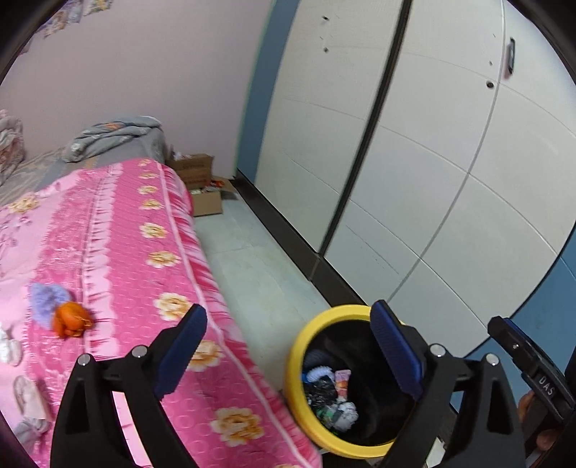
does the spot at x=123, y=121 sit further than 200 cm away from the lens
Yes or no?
no

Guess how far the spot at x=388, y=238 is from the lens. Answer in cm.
72.1 cm

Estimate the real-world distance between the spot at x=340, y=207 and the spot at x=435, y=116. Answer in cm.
53.0 cm

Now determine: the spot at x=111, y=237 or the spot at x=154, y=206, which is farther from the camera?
the spot at x=154, y=206

